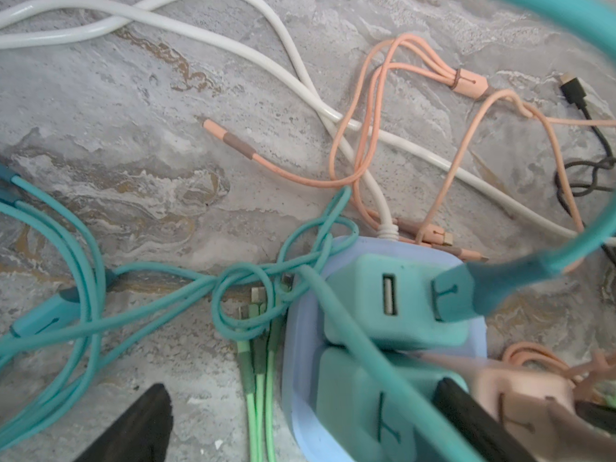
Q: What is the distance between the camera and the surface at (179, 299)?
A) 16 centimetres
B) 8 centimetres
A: A)
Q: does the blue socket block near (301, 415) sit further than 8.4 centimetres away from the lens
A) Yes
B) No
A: A)
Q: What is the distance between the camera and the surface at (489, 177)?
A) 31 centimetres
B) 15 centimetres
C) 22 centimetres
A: C)
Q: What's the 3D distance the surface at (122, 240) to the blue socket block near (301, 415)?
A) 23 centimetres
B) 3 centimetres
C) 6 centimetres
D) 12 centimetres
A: D)
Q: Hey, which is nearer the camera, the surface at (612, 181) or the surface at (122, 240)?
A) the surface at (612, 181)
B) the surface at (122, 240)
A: B)
